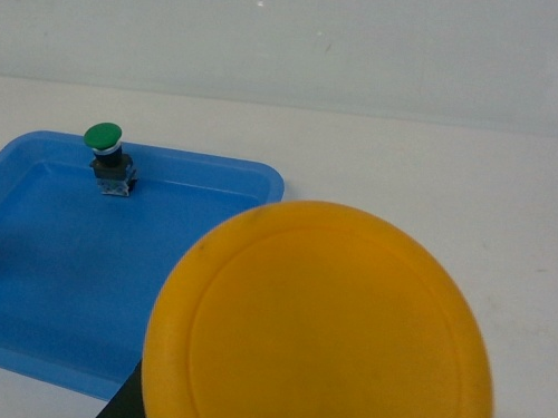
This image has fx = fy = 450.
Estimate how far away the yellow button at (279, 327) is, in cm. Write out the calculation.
Real span ≈ 4.9 cm
Edge pixels: (148, 327), (477, 327)
Apparent span = 477 − 148 = 329 px
Distance from the camera = focal length × real span ÷ apparent span = 450 × 4.9 ÷ 329 = 6.7 cm
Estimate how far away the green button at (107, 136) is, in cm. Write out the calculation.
Real span ≈ 3.8 cm
Edge pixels: (84, 136), (121, 136)
Apparent span = 121 − 84 = 37 px
Distance from the camera = focal length × real span ÷ apparent span = 450 × 3.8 ÷ 37 = 46.2 cm
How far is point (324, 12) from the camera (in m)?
0.550
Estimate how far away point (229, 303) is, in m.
0.067
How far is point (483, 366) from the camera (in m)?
0.063
